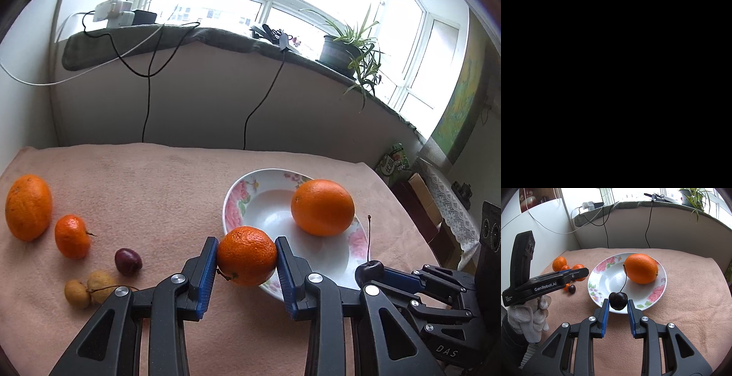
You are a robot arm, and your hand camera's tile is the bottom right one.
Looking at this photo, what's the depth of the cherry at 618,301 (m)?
0.111 meters
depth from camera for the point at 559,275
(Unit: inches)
4.1 inches
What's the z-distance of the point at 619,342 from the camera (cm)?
12.2 centimeters
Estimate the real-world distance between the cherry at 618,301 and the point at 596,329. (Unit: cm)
5.1 centimeters
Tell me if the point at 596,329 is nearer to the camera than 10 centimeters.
Yes
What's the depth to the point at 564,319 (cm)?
17.1 centimeters
